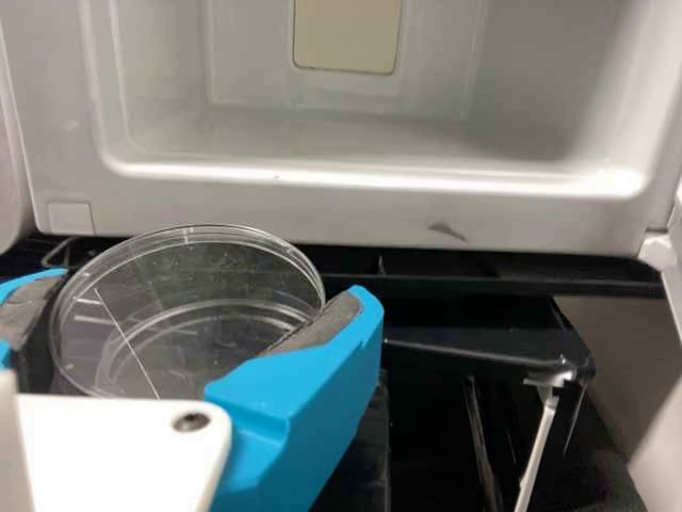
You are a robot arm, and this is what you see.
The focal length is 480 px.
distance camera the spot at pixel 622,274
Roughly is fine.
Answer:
10 in, roughly.
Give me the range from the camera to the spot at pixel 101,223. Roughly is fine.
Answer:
About 9 in from the camera.
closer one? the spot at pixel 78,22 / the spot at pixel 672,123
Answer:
It looks like the spot at pixel 78,22 is nearer.
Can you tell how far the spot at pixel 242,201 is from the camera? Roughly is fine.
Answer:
I'd estimate 9 in.
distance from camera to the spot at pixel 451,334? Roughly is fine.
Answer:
About 10 in.
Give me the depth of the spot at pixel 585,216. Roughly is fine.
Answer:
Around 10 in.
